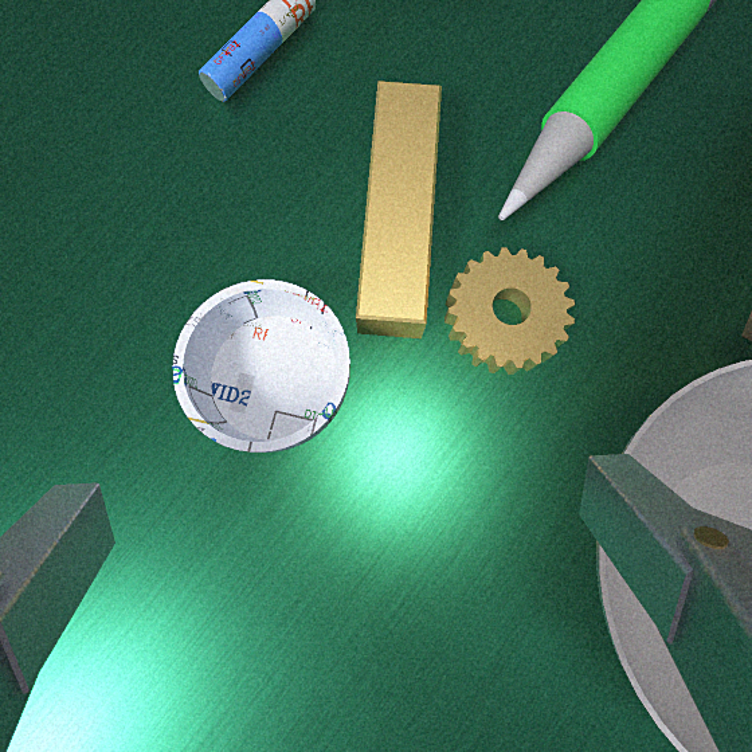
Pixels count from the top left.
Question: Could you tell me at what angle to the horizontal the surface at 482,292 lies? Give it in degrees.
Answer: 0°

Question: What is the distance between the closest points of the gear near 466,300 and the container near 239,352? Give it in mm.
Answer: 29 millimetres

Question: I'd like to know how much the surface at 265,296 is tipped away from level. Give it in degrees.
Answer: 87°

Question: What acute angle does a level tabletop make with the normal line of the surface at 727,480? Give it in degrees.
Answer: 90°

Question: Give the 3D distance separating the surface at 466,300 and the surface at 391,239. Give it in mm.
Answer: 26 millimetres

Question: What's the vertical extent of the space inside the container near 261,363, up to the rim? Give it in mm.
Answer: 17 millimetres

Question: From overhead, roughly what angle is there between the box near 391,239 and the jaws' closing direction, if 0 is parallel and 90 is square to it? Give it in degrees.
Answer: 82°

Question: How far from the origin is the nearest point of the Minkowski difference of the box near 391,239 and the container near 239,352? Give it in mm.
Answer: 5 millimetres

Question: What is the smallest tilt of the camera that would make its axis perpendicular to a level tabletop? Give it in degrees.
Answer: 11°

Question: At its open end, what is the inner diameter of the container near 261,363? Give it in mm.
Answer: 38 millimetres

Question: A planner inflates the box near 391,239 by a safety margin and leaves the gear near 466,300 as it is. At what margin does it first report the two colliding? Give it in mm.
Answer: 6 millimetres

